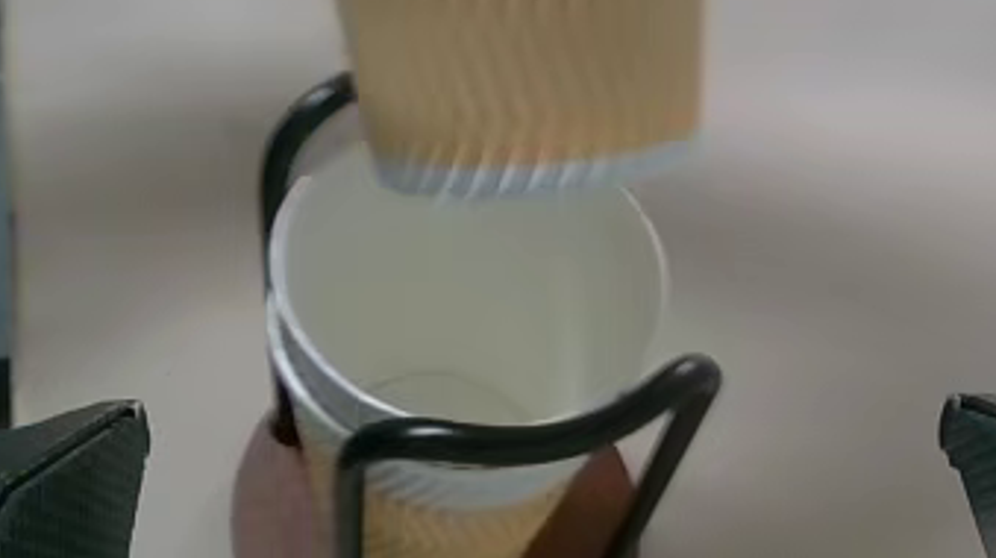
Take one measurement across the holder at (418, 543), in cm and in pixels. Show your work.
Real size: about 9.7 cm
Opposite edges: (236, 552), (641, 534)
Size in the image = sqrt((641 - 236)^2 + (552 - 534)^2) = 405 px
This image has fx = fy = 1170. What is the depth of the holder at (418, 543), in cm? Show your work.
Depth = focal length * real size / size in the image = 1170 * 9.7 / 405 = 28.0 cm
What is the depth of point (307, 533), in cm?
28.1
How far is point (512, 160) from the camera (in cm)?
16.7
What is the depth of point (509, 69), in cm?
16.0
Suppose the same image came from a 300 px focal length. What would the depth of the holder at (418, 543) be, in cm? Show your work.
Depth = focal length * real size / size in the image = 300 * 9.7 / 405 = 7.2 cm
